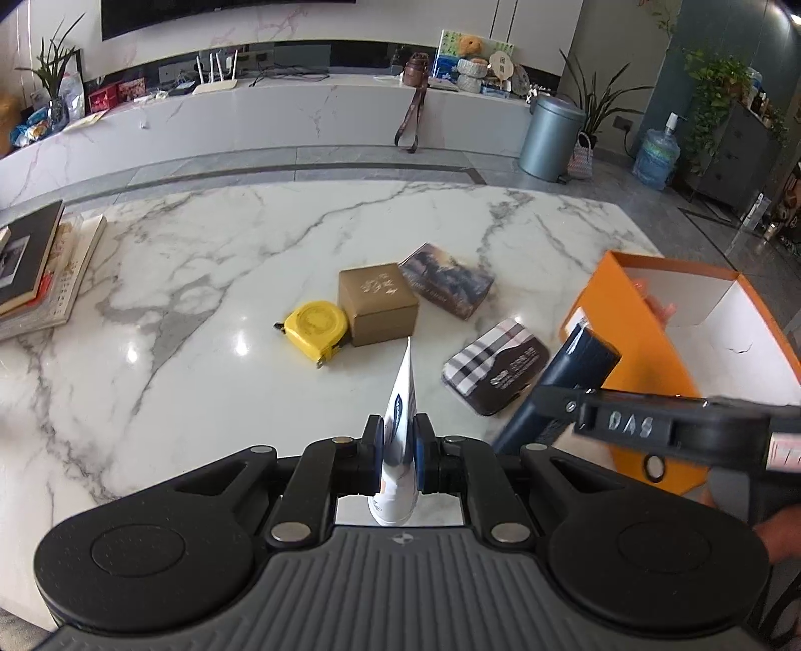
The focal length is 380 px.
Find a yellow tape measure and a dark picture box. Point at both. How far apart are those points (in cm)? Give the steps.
Yellow tape measure: pixel (316, 328), depth ≈ 31.8 cm
Dark picture box: pixel (446, 278), depth ≈ 37.8 cm
Offset across the image ≈ 13.0 cm
Depth offset = 37.8 − 31.8 = 6.0 cm
Straight-line distance = √(offset across the image² + depth offset²) = √(13.0² + 6.0²) = 14.3 cm
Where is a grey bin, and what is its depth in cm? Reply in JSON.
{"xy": [548, 135], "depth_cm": 146.7}
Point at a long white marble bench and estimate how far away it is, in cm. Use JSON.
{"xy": [301, 115], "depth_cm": 139.0}
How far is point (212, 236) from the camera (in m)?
0.414
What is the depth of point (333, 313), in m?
0.330
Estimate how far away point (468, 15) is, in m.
1.307
